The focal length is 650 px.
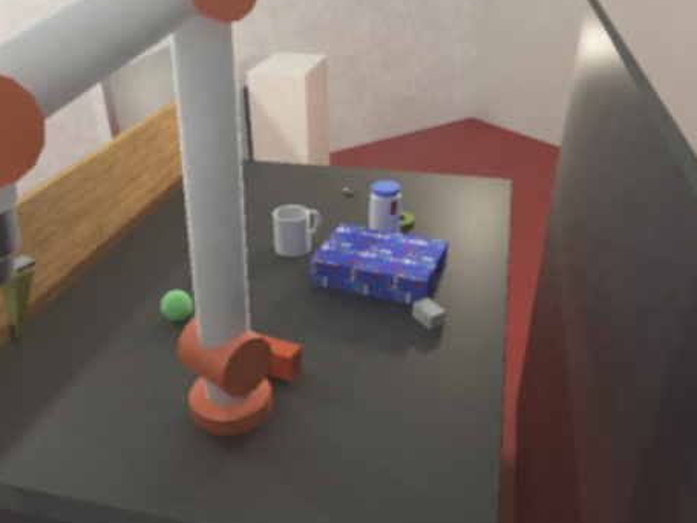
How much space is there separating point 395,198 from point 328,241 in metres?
0.167

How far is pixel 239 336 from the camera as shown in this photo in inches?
34.44

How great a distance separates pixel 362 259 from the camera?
1248mm

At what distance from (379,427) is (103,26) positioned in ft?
2.047

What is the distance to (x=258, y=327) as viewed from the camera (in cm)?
115.0

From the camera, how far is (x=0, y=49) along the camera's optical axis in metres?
0.538

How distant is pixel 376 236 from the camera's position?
4.367 feet

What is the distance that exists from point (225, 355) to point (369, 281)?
0.429 metres

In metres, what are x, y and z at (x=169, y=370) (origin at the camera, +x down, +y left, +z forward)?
(0.177, 0.291, 1.044)

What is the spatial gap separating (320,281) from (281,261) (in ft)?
0.436

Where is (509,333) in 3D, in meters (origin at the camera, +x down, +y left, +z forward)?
(0.269, -0.596, 2.431)

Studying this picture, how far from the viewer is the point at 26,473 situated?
2.799ft

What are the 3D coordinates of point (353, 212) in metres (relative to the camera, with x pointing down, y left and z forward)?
(-0.116, -0.010, 1.566)

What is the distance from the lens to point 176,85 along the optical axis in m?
0.729

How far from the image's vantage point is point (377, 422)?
940 millimetres

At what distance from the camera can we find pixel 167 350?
1.091 meters
